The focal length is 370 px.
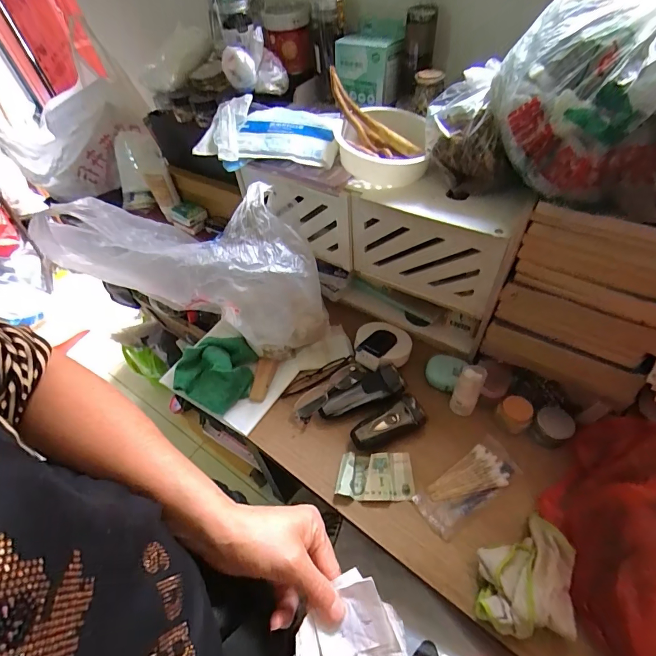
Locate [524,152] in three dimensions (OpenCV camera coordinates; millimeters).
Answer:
(216, -193, 412)

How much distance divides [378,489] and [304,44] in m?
0.75

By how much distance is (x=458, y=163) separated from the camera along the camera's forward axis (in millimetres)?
482

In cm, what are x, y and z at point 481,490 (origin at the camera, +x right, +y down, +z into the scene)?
(21.3, 22.6, 52.1)

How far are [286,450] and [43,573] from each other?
448 millimetres

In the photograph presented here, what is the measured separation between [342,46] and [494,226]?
1.347 feet

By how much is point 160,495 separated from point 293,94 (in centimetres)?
71.8

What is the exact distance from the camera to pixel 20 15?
58.95 inches

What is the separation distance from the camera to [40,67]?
1.65 meters

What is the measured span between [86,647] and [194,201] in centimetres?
86.2

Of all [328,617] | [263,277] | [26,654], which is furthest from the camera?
[263,277]

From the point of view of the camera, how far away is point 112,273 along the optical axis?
0.53 m

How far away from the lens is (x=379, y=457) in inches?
21.50

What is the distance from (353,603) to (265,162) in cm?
57.0

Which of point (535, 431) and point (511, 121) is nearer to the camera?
point (511, 121)

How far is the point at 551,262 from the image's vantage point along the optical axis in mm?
476

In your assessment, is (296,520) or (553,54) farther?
(553,54)

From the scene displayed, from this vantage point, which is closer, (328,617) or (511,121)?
(328,617)

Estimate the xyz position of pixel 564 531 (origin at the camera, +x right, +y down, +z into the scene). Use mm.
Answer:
(290, 250, 460)

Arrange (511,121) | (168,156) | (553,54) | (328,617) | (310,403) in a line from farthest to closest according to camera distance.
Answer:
(168,156) → (310,403) → (511,121) → (553,54) → (328,617)

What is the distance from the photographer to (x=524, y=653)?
0.41 metres

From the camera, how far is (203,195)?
0.84 meters

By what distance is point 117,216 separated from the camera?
0.52 metres
